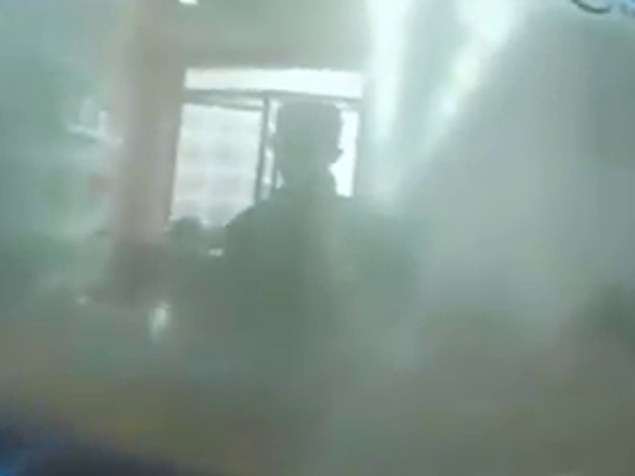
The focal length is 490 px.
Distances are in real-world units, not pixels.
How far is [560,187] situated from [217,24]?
13.23 inches

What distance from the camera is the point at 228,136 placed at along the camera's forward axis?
1.372ft

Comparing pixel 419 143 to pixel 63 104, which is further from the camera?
pixel 63 104

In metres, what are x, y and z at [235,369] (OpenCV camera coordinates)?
(-0.071, 0.118, 0.422)

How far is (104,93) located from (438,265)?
1.139ft

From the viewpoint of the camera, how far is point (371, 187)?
0.406 metres

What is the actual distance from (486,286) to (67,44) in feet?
1.531

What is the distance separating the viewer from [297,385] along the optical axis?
1.364 ft

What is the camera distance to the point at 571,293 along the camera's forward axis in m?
0.389

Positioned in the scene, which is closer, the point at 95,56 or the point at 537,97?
the point at 537,97

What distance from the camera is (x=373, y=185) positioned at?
406 millimetres

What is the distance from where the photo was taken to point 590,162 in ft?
1.260

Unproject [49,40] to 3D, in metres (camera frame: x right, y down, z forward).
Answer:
(-0.274, -0.223, 0.437)

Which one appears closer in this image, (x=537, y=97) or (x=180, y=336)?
(x=537, y=97)

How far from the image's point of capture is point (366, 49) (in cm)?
40.3

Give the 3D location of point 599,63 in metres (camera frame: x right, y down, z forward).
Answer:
(0.269, -0.165, 0.380)

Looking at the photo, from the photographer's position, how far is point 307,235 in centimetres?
41.2

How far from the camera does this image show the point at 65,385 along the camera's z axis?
0.444 meters

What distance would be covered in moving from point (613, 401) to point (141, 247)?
1.549 ft

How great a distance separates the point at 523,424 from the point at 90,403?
0.426 metres

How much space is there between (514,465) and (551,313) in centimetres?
14.3
